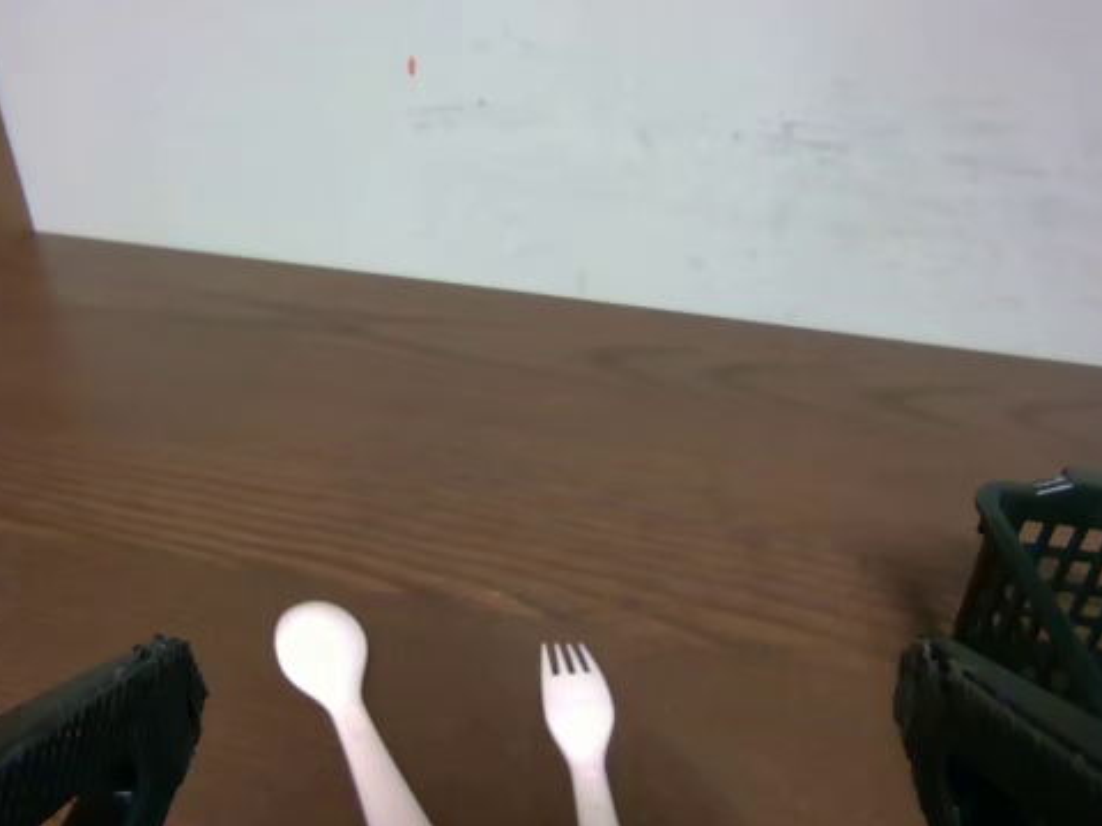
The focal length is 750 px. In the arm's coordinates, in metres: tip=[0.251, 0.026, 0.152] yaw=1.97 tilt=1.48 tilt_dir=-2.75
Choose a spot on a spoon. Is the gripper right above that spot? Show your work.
Spoon: at (341, 691)
Going straight down, the gripper lands: below the image
Offset right in the image ≈ -0.061 m
Offset up in the image ≈ 0.120 m
Image right, in the arm's axes = (cos(yaw), sin(yaw)) = (cos(1.97), sin(1.97)) = (-0.389, 0.921)
Image up, in the arm's axes = (-sin(yaw), cos(yaw)) = (-0.921, -0.389)
Move = offset right × image right + offset up × image up = -0.061 × (-0.389, 0.921) + 0.120 × (-0.921, -0.389) = (-0.087, -0.103) m
Goal = tip + move = (0.251, 0.026) + (-0.087, -0.103) = (0.164, -0.077) m
Distance to move = √((-0.087)² + (-0.103)²) = 0.135 m
Lined up (within 0.02 m)? 0.135 ≥ 0.02, so no
